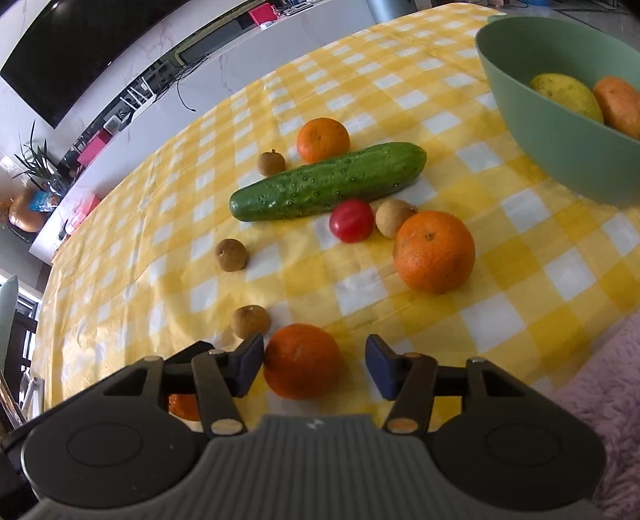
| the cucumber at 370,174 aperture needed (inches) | 1.3 |
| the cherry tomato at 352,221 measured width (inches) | 1.2 |
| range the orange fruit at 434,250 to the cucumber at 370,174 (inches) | 2.9 |
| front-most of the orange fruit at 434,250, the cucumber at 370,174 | orange fruit |
